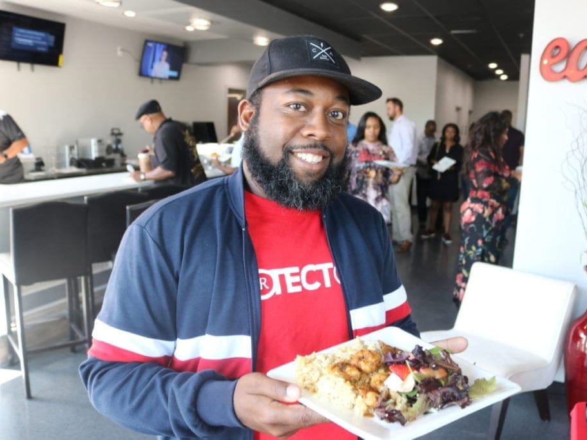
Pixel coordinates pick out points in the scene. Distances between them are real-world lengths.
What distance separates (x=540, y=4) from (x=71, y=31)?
605 centimetres

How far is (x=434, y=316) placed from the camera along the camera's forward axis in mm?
4249

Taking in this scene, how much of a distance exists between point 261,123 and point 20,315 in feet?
8.08

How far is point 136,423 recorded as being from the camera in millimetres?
983

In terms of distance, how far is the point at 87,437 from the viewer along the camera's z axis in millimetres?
2599

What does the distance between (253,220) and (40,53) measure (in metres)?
6.52

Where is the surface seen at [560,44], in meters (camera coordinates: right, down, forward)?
(1.43, -0.94, 2.86)

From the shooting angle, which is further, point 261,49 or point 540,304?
point 261,49

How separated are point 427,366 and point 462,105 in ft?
43.0

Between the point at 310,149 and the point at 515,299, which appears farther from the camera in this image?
the point at 515,299

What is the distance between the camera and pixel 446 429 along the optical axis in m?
2.72

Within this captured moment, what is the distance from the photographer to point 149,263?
3.28 feet

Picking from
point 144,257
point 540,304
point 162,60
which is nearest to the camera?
point 144,257

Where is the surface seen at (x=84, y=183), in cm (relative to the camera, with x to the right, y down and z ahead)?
(-159, -28, 412)

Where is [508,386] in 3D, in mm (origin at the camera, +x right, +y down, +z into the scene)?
(426, 331, 1062)

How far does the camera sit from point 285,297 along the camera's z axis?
1090 millimetres

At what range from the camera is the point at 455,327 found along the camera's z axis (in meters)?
3.02

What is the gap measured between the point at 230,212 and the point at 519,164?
287 inches

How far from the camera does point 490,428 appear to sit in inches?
101

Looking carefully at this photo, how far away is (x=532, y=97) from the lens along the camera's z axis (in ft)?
9.76

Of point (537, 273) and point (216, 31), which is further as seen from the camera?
point (216, 31)

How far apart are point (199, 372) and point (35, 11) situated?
6.84 metres

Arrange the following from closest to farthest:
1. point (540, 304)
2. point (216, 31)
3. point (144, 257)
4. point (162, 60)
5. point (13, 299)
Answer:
1. point (144, 257)
2. point (540, 304)
3. point (13, 299)
4. point (216, 31)
5. point (162, 60)
